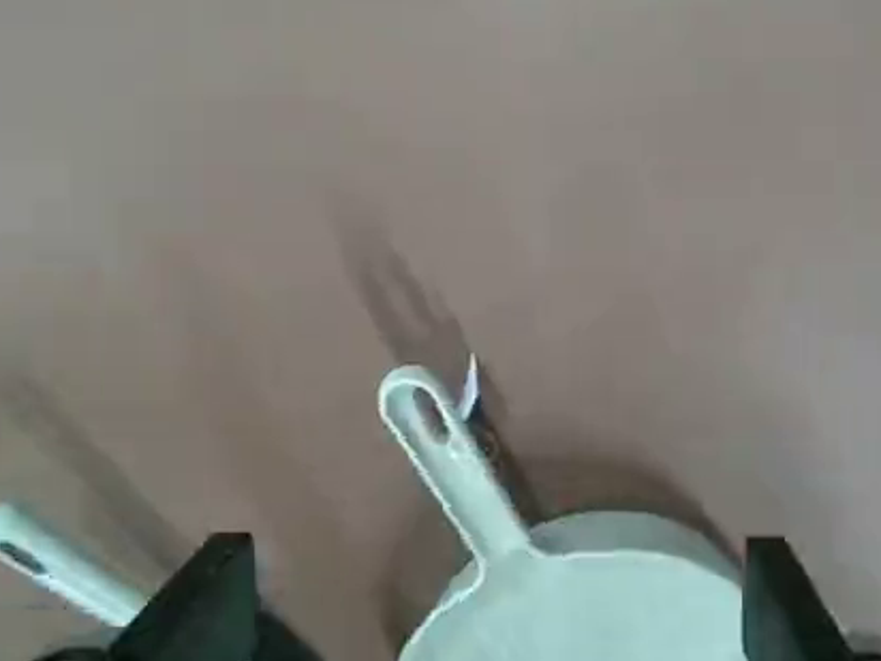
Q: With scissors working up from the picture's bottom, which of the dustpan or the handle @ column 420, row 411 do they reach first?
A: The dustpan
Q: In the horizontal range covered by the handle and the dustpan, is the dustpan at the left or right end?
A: Right
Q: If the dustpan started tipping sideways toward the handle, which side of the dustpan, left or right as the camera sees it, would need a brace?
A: Left
